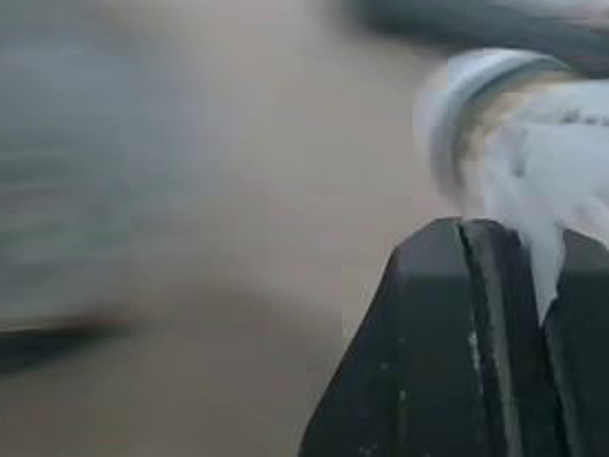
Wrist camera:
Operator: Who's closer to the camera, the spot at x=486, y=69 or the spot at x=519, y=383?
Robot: the spot at x=519, y=383
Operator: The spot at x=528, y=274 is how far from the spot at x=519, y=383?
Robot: around 1.3 centimeters
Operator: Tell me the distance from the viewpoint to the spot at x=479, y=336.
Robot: around 6.7 centimeters
